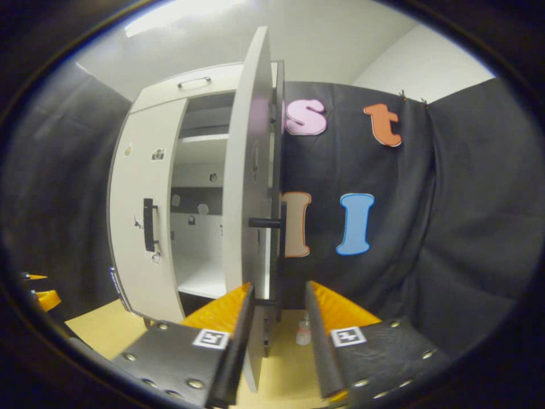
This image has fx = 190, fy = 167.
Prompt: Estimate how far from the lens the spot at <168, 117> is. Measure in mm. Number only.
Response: 399

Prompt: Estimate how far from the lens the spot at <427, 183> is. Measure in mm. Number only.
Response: 643

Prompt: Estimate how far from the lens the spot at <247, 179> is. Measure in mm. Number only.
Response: 162

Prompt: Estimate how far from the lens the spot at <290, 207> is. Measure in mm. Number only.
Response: 760

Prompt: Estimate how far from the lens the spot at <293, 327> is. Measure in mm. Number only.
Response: 634

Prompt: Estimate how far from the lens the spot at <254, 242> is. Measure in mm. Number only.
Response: 200

